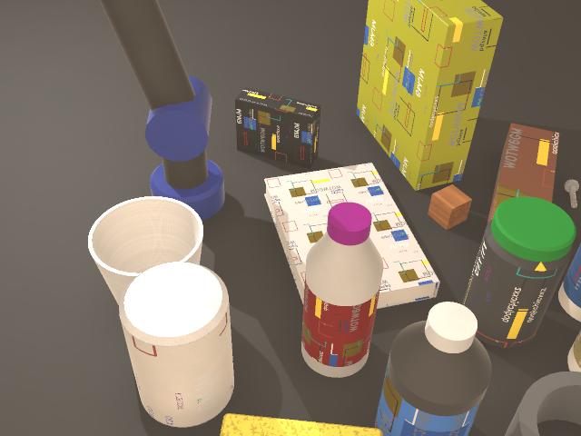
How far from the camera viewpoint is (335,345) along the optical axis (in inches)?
19.50

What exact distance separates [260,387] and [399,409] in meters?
0.131

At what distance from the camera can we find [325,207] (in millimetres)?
643

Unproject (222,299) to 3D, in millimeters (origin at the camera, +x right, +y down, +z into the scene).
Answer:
(-46, 55, 441)

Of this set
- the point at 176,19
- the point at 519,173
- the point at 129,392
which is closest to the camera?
the point at 129,392

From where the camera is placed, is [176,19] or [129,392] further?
[176,19]

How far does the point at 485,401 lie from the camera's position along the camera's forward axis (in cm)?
51.1

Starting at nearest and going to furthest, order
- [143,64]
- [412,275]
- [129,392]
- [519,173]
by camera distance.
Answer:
[129,392]
[143,64]
[412,275]
[519,173]

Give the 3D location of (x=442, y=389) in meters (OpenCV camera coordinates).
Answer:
(0.094, 0.106, 0.401)

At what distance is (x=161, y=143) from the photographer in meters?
0.588

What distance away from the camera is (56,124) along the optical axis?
0.773 metres

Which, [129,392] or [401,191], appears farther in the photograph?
[401,191]

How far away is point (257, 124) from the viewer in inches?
27.87

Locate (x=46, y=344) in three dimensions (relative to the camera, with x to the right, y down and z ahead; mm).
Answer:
(-204, 106, 542)

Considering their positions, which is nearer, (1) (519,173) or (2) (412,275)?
(2) (412,275)

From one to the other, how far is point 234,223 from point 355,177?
0.135m

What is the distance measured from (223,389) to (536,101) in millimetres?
577

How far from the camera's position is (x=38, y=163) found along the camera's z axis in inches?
28.30

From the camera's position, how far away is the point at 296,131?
2.274 ft

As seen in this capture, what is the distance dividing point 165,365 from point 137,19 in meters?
0.273

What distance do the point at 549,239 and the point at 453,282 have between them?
14.2 centimetres

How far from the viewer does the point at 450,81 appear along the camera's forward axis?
61.1 cm
